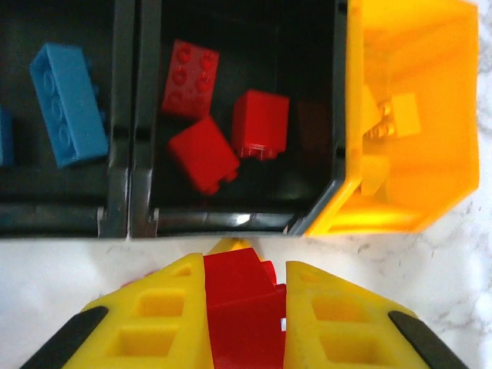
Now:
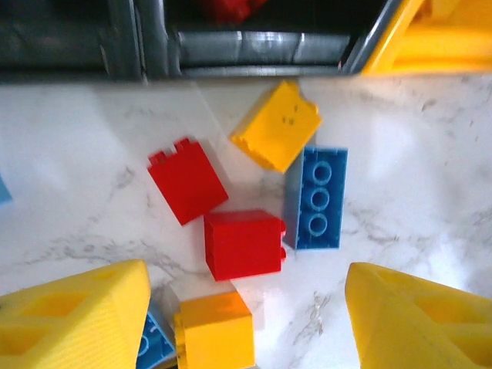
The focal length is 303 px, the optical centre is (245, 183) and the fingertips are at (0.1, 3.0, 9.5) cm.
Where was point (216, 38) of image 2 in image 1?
[187, 216]
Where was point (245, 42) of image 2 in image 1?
[210, 218]
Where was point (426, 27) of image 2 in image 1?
[354, 207]
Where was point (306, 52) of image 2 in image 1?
[259, 223]
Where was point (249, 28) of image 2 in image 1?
[214, 210]
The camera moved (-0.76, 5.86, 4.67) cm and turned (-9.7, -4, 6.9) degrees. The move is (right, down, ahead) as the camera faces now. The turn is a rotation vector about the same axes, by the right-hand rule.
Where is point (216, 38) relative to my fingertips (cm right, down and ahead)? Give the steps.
Same point in image 1: (187, 216)
Lens distortion: small
Without the rotation = (187, 216) rotated by (9.7, 4, -6.9) degrees = (210, 170)
Parallax in y = 170 - 38 = 132 px
Pixels from centre = 170 - 183 = -13 px
Depth = (focal length × move down - pixels from centre × move ahead) / parallax = (303 × 5.86 - (-13) × 4.67) / 132 = (1775.58 - (-60.71)) / 132 = 1836.29 / 132 = 13.9 cm
Right of the camera = (x - centre x) × depth / focal length = (216 - 245) × 13.9 / 303 = -1.3 cm
Down from the camera = (y - centre y) × depth / focal length = (38 - 183) × 13.9 / 303 = -6.7 cm
Offset = (right, down, depth) - fingertips = (-1.3, -6.7, 13.9) - (0.1, 3.0, 9.5) = (-1.4, -9.7, 4.4) cm
Between the fingers? no
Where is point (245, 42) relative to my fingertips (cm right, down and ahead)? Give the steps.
Same point in image 1: (210, 218)
Lens distortion: small
Without the rotation = (210, 218) rotated by (9.7, 4, -6.9) degrees = (233, 169)
Parallax in y = 169 - 42 = 127 px
Pixels from centre = 169 - 183 = -14 px
Depth = (focal length × move down - pixels from centre × move ahead) / parallax = (303 × 5.86 - (-14) × 4.67) / 127 = (1775.58 - (-65.38)) / 127 = 1840.96 / 127 = 14.5 cm
Right of the camera = (x - centre x) × depth / focal length = (245 - 245) × 14.5 / 303 = 0.0 cm
Down from the camera = (y - centre y) × depth / focal length = (42 - 183) × 14.5 / 303 = -6.7 cm
Offset = (right, down, depth) - fingertips = (0.0, -6.7, 14.5) - (0.1, 3.0, 9.5) = (-0.1, -9.7, 5.0) cm
Between the fingers? no
